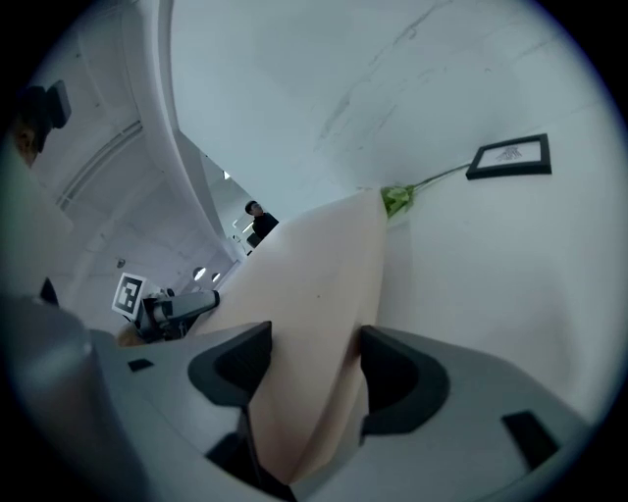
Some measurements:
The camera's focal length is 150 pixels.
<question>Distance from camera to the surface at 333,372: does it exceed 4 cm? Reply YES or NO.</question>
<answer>YES.</answer>
